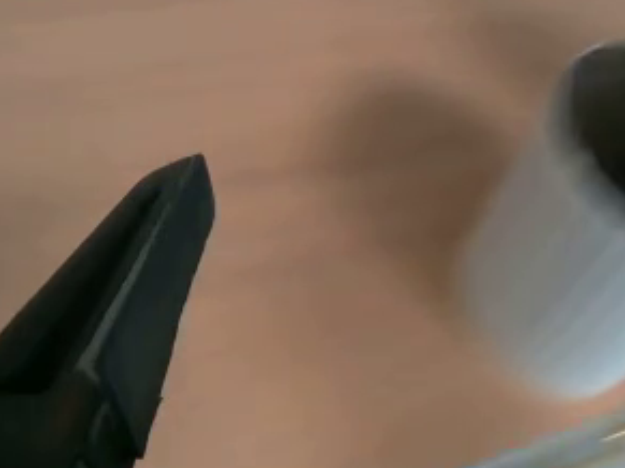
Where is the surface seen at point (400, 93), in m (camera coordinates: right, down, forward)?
(0.075, -0.120, 0.586)

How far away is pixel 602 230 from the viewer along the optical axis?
1.034 ft

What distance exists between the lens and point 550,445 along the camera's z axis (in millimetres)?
451

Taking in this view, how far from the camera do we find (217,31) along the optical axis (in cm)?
60.2

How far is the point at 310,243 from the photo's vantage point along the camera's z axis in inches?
19.95

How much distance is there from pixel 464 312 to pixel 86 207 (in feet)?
0.888

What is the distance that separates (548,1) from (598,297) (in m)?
0.424

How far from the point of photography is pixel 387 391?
0.458 m

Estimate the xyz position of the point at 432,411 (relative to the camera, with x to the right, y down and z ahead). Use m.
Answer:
(0.079, 0.116, 0.453)

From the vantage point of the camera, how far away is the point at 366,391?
17.99 inches

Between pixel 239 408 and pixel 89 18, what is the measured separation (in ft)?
1.143

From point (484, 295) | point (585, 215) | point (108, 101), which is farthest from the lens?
point (108, 101)

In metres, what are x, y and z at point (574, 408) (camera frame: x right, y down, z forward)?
(0.180, 0.121, 0.461)

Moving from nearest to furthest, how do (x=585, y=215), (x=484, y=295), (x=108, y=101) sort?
(x=585, y=215)
(x=484, y=295)
(x=108, y=101)

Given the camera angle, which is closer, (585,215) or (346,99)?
(585,215)

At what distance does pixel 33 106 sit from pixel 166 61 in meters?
0.104

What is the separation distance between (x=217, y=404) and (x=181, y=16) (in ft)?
1.099

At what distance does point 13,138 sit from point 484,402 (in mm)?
379

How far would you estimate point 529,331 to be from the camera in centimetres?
41.6

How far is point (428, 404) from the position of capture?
1.494 feet

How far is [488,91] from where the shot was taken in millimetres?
598

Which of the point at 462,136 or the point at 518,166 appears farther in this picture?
the point at 462,136
